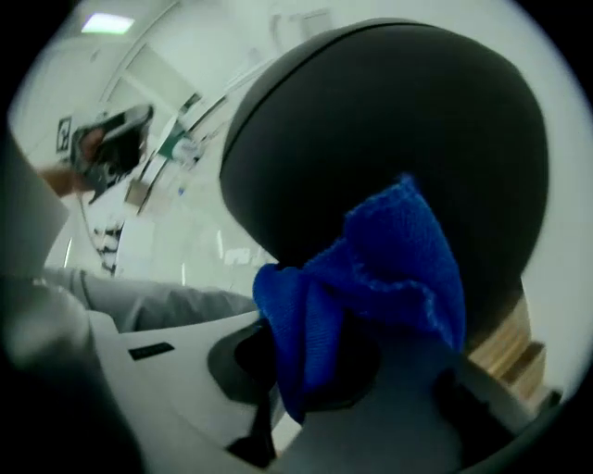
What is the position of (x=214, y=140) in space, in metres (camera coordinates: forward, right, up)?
(1.642, -1.273, 1.456)

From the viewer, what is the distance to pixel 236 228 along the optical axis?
38.19 inches

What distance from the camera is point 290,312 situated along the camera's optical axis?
78mm

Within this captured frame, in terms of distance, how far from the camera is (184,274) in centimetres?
114.2

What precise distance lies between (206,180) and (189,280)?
112.3 centimetres

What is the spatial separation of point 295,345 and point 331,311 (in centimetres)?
3.1

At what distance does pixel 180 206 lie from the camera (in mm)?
1527

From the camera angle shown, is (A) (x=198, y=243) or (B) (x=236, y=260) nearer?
(B) (x=236, y=260)

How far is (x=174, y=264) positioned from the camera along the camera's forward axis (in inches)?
50.07

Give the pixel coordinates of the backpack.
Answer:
[389,129]

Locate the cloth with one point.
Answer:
[371,279]

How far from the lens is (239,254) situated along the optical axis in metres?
0.90

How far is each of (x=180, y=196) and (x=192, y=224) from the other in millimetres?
826

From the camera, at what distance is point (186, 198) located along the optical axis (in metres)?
1.49

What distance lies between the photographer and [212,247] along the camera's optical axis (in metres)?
1.04

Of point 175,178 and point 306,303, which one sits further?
point 175,178

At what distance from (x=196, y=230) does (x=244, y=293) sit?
874mm

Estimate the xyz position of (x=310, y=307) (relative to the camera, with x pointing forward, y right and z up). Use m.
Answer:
(0.079, 0.007, -0.043)

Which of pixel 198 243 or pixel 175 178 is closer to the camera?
pixel 198 243
